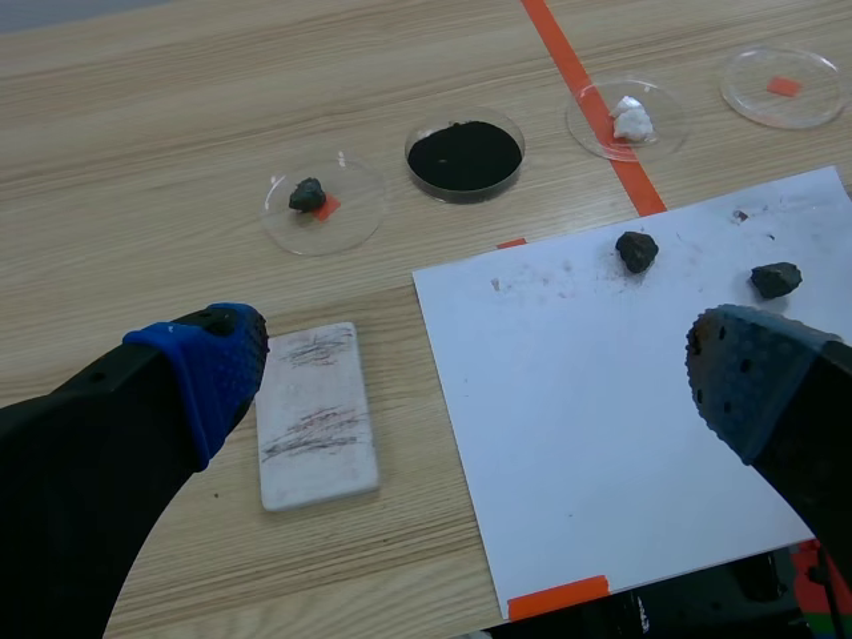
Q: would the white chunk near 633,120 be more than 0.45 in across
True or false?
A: true
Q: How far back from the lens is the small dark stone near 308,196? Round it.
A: 14 in
